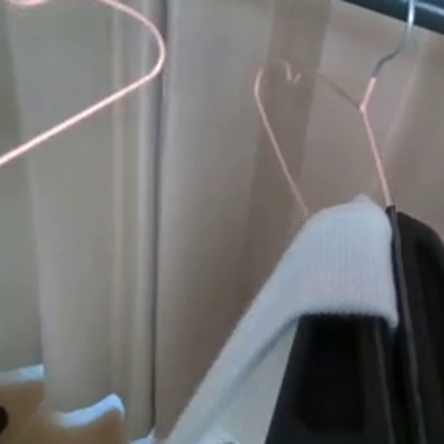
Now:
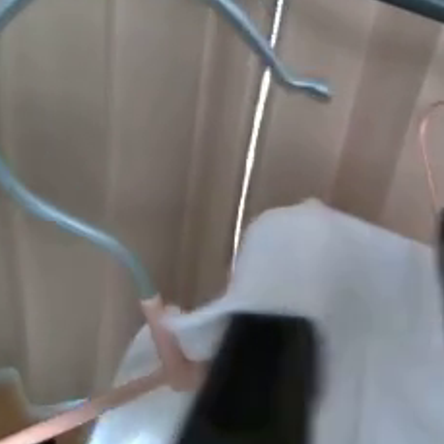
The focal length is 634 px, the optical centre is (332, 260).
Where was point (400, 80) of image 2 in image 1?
[304, 40]
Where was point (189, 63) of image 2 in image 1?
[88, 26]
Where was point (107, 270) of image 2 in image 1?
[35, 245]
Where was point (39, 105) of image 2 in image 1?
out of view
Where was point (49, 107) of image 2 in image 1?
out of view
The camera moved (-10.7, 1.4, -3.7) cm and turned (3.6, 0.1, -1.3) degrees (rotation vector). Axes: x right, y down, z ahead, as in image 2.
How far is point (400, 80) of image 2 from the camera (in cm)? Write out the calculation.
In image 1: (304, 40)
Lens distortion: small
With the camera's turn undone = (304, 40) rotated by (-3.6, -0.1, 1.3) degrees = (308, 83)
Parallax in x = 308 - 400 = -92 px
Pixels from centre = 308 - 332 = -24 px
Depth = (focal length × move right - pixels from centre × move ahead) / parallax = (634 × (-10.7) - (-24) × (-3.7)) / (-92) = (-6783.8 - 88.8) / (-92) = -6872.6 / (-92) = 74.7 cm
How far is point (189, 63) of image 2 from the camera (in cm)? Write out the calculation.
In image 1: (88, 26)
Lens distortion: small
With the camera's turn undone = (88, 26) rotated by (-3.6, -0.1, 1.3) degrees = (97, 65)
Parallax in x = 97 - 189 = -92 px
Pixels from centre = 97 - 332 = -235 px
Depth = (focal length × move right - pixels from centre × move ahead) / parallax = (634 × (-10.7) - (-235) × (-3.7)) / (-92) = (-6783.8 - 869.5) / (-92) = -7653.3 / (-92) = 83.2 cm
